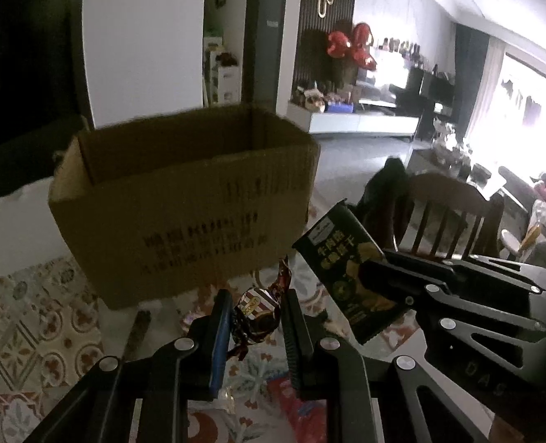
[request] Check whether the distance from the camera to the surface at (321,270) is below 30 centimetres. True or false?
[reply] True.
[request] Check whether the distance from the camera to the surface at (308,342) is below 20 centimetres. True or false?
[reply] True.
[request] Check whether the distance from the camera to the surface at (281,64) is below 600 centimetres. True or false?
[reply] True.
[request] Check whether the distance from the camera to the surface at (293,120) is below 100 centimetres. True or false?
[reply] False.
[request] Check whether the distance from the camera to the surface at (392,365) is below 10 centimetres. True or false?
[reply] True.
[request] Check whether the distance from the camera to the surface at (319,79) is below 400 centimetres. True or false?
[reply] True.
